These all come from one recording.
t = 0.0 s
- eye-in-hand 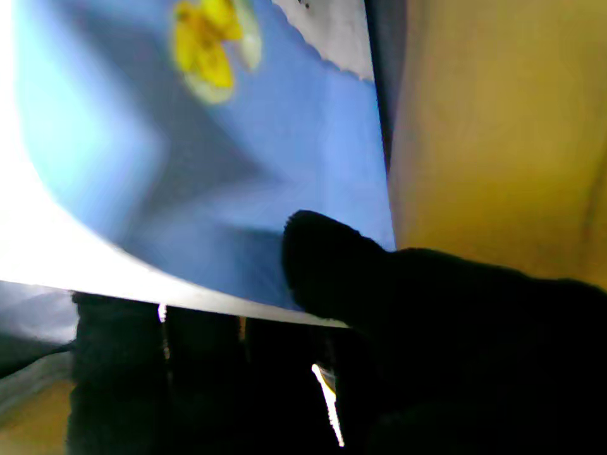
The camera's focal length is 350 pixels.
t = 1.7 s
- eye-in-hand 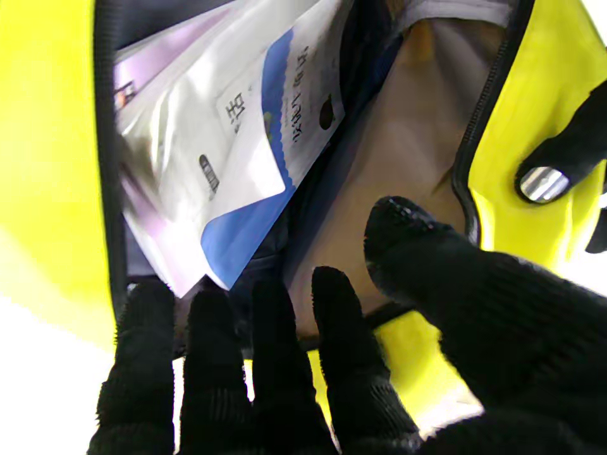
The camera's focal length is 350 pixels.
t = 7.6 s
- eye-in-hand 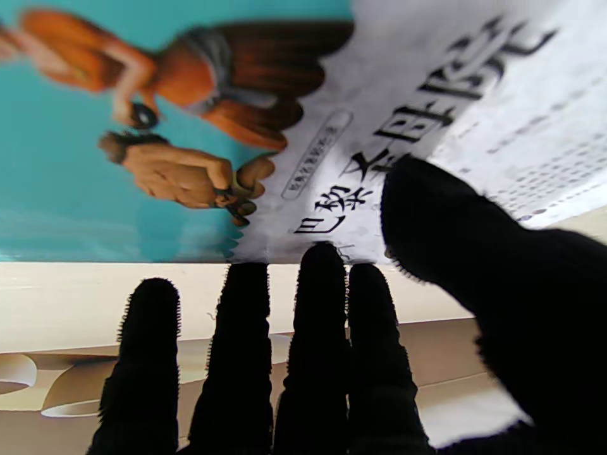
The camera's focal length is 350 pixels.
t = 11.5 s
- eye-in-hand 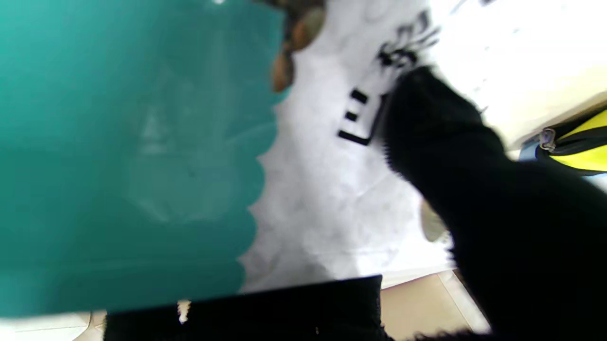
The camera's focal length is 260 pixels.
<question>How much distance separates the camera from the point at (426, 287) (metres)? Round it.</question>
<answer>0.46</answer>
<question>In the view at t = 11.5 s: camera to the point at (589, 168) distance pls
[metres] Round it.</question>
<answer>0.21</answer>
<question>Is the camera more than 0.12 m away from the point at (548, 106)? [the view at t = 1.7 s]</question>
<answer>yes</answer>
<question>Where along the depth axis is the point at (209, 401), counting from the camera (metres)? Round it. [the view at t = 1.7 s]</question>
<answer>0.09</answer>
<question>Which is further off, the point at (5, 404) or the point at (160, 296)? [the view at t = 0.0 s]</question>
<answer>point at (5, 404)</answer>
